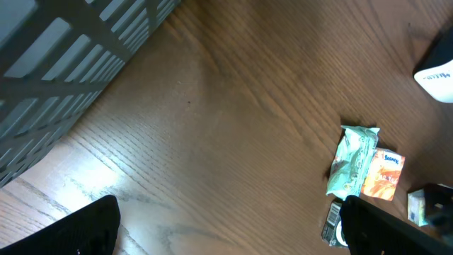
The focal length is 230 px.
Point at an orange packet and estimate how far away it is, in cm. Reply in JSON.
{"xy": [387, 163], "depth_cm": 34.8}
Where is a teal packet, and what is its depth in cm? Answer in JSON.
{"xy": [354, 155], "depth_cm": 33.1}
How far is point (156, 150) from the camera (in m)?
0.294
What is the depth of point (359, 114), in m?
0.359
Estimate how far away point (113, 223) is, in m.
0.094
